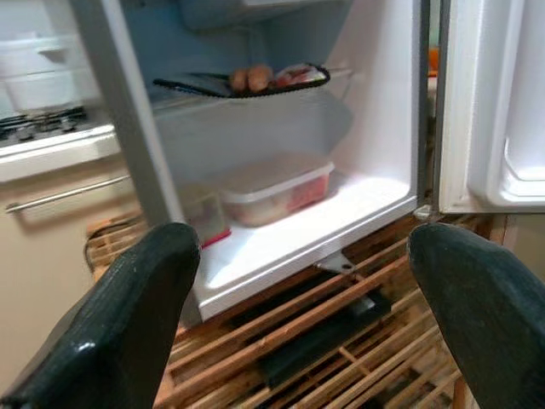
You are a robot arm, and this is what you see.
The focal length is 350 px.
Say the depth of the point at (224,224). ~49.0 cm
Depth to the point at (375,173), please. ~58.2 cm
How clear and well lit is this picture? The picture is a little soft and grainy, with the lower part of the fridge interior brightly lit.
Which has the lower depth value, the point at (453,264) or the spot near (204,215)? The point at (453,264)
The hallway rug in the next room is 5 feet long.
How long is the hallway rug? The hallway rug is 5 feet long.
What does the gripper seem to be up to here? It seems to be reaching toward an open fridge, perhaps to put something in or take something out.
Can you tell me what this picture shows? Two dark gripper fingers are in front of an open fridge holding lidded containers and a dark tray of food, with wooden slats below and a stove off to the left.
